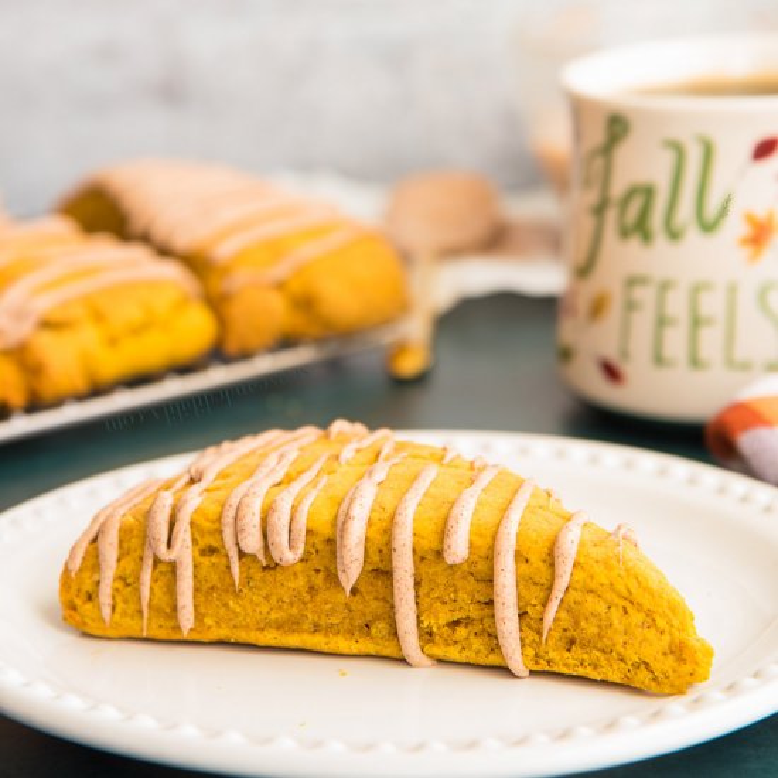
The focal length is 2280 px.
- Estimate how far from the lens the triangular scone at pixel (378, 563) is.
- Somewhere near 390 mm.
